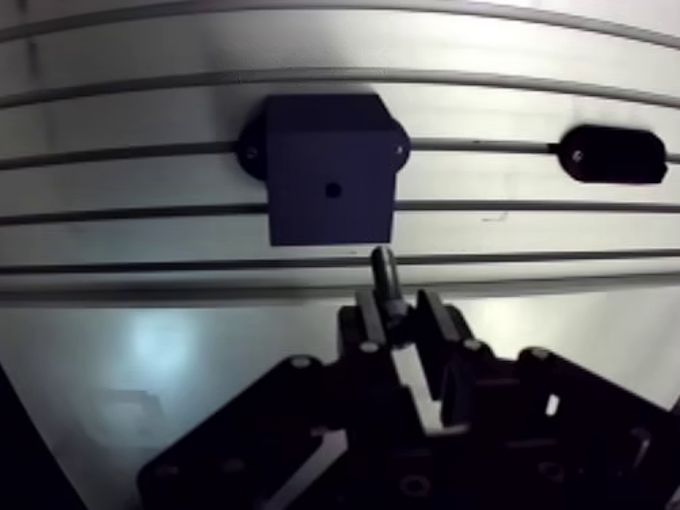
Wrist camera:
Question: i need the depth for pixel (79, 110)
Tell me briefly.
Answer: I'd say 32.0 centimetres.

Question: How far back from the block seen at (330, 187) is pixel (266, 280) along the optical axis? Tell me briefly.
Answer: Something like 11.9 centimetres.

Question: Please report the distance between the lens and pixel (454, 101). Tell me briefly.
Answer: About 34.4 centimetres.

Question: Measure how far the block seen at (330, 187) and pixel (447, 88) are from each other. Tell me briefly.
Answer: Approximately 11.7 centimetres.

